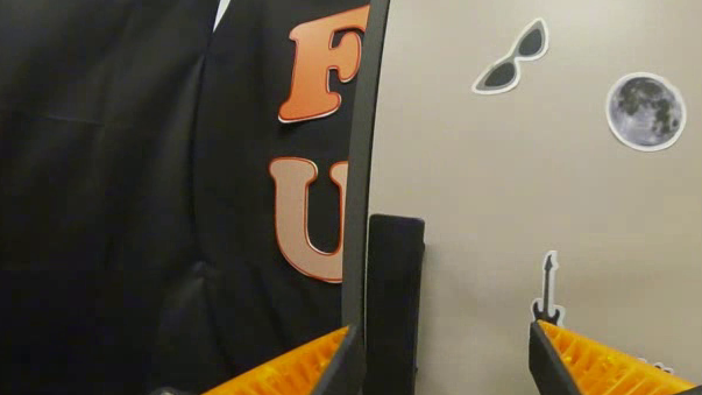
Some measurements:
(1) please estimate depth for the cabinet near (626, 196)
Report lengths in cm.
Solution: 15.4 cm or so.
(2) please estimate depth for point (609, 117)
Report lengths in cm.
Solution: 15.8 cm or so.
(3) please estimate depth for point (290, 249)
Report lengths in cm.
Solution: 78.3 cm or so.
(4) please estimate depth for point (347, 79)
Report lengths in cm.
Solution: 72.7 cm or so.
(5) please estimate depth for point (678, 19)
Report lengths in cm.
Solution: 13.1 cm or so.
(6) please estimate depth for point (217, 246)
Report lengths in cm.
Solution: 87.8 cm or so.
